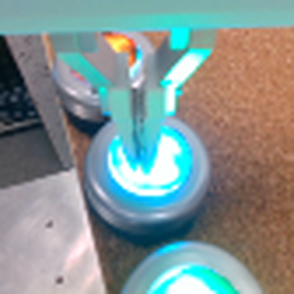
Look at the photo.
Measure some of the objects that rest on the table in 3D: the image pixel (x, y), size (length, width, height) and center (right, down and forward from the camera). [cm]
1. round silver push light: [134, 201], [6.4, 5.6, 4.6], [0.0, 2.0, 20.1] cm

